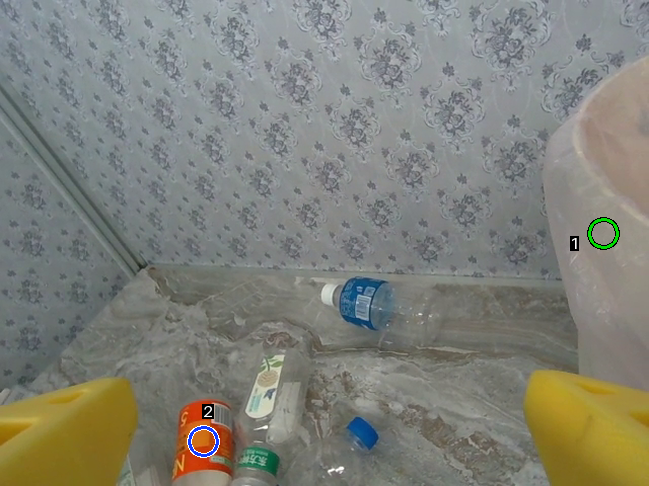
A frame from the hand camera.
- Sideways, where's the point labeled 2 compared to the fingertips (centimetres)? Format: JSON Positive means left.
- {"left_cm": 12.7}
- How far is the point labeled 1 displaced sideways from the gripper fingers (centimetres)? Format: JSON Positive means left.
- {"left_cm": -10.6}
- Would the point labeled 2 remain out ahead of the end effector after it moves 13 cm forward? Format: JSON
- {"result": true}
